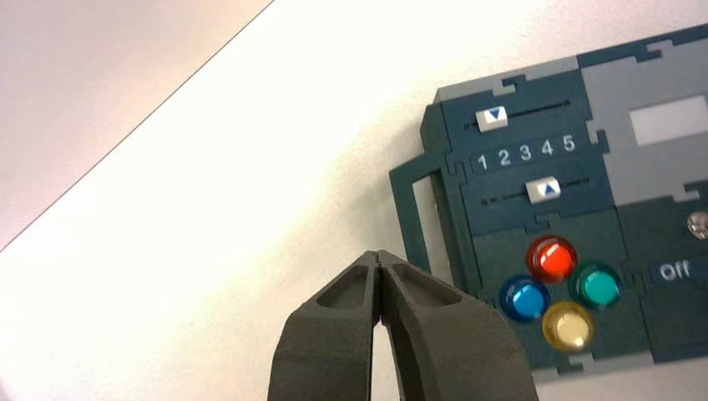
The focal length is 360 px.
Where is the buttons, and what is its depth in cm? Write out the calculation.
Location: (553, 258)
Edge pixels: (526, 259), (577, 259)
Span in the image = 577 − 526 = 51 px
Physical span ≈ 3.4 cm
Depth = focal length × physical span ÷ span in the image = 360 × 3.4 ÷ 51 = 24.0 cm
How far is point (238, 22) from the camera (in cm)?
36.7
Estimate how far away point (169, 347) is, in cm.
37.9
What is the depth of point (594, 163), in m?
0.25
